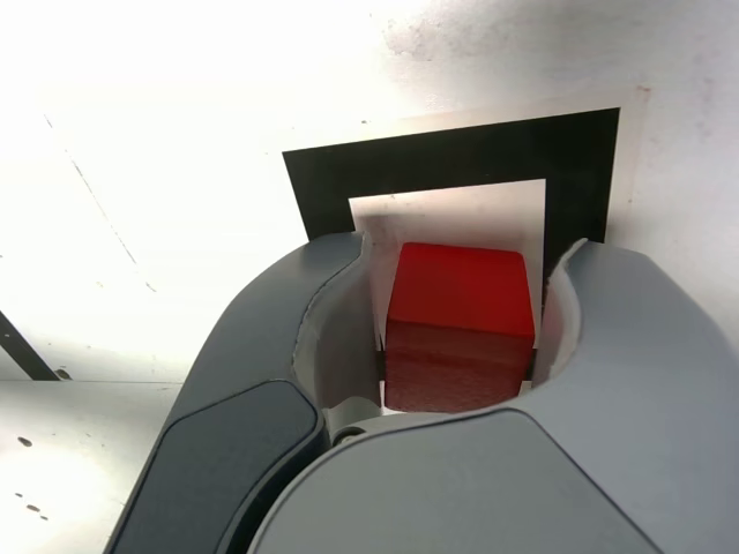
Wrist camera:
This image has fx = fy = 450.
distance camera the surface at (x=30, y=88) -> 14.6 cm
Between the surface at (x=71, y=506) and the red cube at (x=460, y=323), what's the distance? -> 38.6 cm
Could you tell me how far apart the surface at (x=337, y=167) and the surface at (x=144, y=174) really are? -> 7.0 cm
